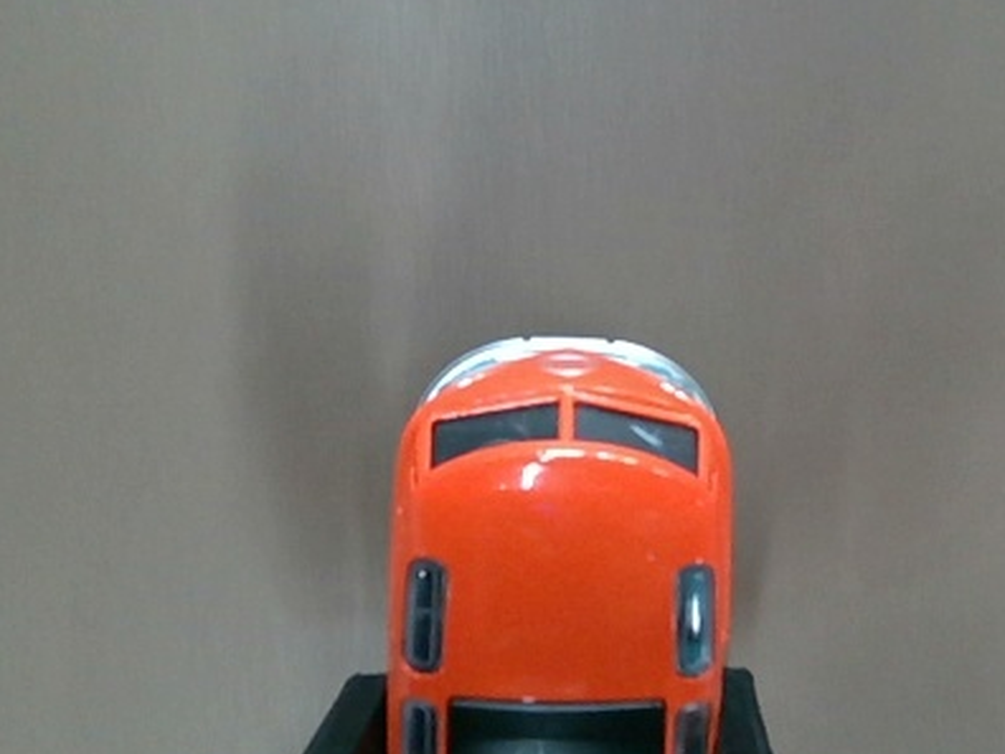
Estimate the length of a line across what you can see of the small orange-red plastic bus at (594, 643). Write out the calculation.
Real size ≈ 4.3 cm
Opposite edges: (392, 643), (727, 643)
Size in the image = 727 - 392 = 335 px
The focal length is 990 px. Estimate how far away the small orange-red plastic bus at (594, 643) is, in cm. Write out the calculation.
Distance from the camera = focal length × real size / size in the image = 990 × 4.3 / 335 = 12.7 cm
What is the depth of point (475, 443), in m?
0.12
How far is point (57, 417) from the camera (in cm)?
16.2
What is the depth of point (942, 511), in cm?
17.1
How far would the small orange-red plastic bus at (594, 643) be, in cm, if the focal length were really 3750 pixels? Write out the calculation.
Distance from the camera = focal length × real size / size in the image = 3750 × 4.3 / 335 = 48.1 cm
